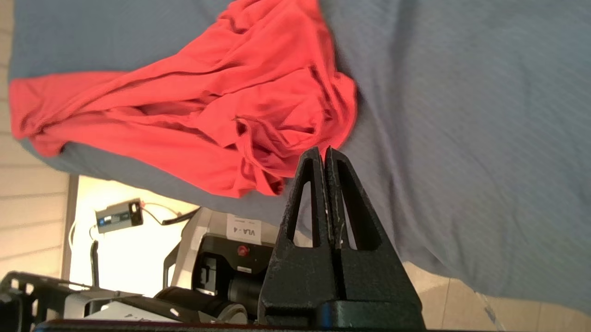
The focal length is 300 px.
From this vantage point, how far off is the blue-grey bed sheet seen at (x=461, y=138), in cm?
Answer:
27.9 cm
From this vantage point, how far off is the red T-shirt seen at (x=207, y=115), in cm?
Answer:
35.5 cm
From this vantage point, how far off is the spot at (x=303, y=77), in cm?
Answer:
31.5 cm
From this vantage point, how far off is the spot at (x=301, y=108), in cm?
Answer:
31.3 cm
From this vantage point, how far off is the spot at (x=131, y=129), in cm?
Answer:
41.6 cm
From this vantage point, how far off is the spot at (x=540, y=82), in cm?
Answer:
25.4 cm
